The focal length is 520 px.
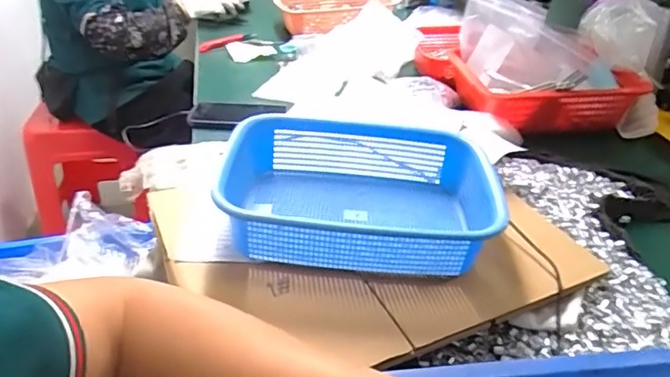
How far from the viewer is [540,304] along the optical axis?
1.673 ft

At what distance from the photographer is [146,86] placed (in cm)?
140.6

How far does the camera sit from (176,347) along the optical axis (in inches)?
11.78

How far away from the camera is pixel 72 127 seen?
1.440m

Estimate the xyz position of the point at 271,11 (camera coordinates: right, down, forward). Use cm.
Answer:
(-16.4, -45.6, 135.3)

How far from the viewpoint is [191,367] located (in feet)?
0.975

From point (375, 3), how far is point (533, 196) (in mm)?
572

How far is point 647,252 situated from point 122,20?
1.260 meters

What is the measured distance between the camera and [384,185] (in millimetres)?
638

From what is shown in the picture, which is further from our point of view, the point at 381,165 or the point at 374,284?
the point at 381,165

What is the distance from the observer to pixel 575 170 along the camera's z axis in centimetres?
76.2

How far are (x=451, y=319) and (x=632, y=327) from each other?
19.7 centimetres

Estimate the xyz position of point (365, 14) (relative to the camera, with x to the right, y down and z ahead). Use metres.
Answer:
(0.064, -0.357, 1.067)

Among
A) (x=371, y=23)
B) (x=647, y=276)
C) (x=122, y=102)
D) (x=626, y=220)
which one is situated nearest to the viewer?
(x=647, y=276)

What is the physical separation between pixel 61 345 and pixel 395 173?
0.440 m

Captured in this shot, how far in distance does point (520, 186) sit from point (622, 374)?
1.208 feet

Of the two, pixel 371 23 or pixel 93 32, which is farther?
pixel 93 32

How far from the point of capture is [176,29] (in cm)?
127.0

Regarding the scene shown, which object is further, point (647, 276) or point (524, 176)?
point (524, 176)

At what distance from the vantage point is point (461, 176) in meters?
0.602

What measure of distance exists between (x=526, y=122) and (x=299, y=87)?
453 millimetres

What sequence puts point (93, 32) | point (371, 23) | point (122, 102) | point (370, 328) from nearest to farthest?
1. point (370, 328)
2. point (371, 23)
3. point (93, 32)
4. point (122, 102)

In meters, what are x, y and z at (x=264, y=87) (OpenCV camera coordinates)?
(-0.134, -0.193, 0.997)
